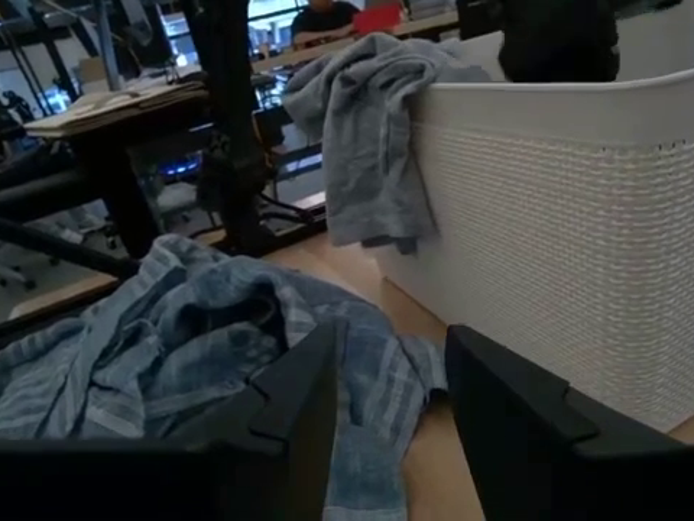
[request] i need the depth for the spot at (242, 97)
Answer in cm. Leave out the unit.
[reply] 56
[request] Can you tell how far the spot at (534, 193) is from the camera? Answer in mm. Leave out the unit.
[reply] 247
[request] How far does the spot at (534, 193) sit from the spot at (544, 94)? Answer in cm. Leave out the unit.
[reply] 6
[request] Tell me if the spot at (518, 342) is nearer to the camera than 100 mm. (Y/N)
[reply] N.
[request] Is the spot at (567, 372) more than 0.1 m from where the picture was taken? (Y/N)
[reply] Y.
